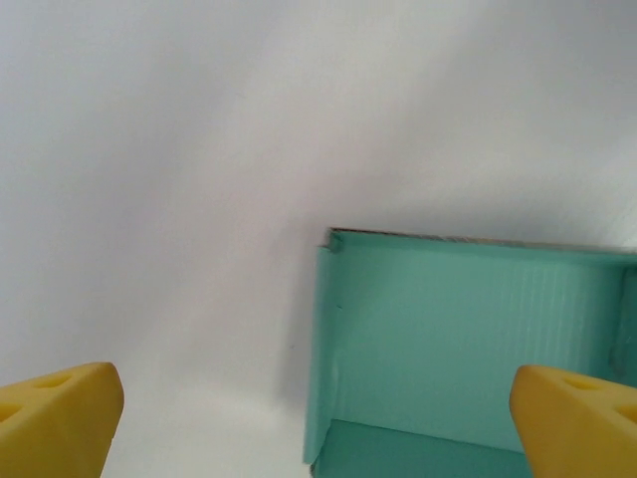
Is the box seen at (x=468, y=349) to the gripper's left or to its right?
Options: right | left
right
How far is it, along the gripper's heading, from the fingertips to the box seen at (x=468, y=349)?
Options: 4.8 inches | 3.4 inches
3.4 inches
